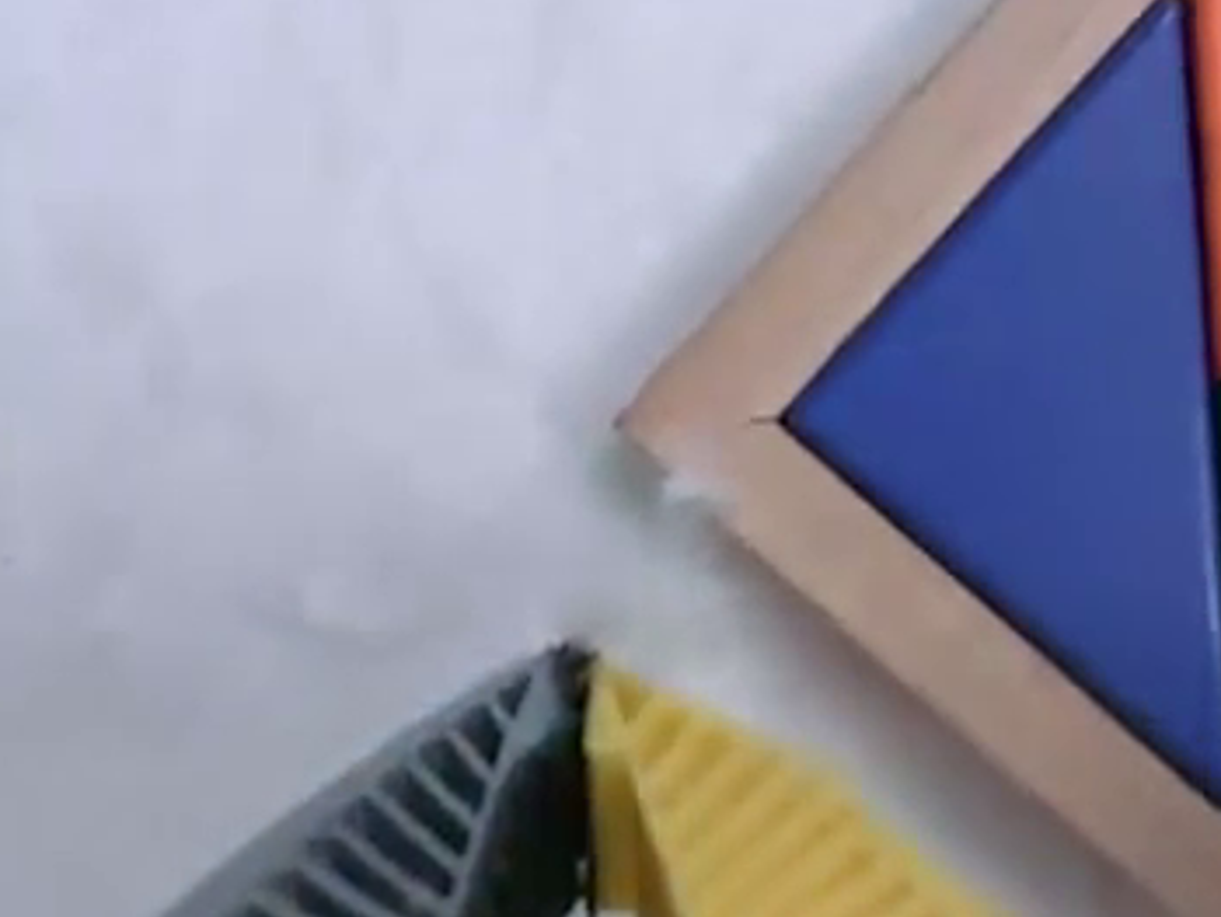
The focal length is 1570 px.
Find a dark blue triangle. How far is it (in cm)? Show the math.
Location: (1044, 413)
Endpoints: (794, 432), (1211, 400)
Span in the image = √((1211 - 794)² + (432 - 400)²) = 418 px
Physical span ≈ 3.6 cm
Depth = focal length · physical span / span in the image = 1570 · 3.6 / 418 = 13.5 cm
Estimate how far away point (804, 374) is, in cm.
13.6
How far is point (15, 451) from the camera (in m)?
0.142
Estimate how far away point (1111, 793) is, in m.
0.133
